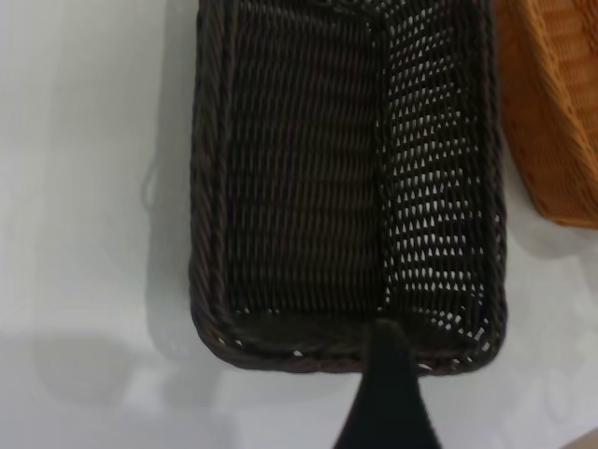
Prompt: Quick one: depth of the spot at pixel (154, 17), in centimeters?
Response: 39.9

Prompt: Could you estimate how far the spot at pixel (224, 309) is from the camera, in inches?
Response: 11.0

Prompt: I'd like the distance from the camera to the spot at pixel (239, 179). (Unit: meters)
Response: 0.388

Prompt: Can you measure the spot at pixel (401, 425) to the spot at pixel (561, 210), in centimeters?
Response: 44.1

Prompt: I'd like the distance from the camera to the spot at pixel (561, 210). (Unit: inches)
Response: 18.8

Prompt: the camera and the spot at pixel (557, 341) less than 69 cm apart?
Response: yes

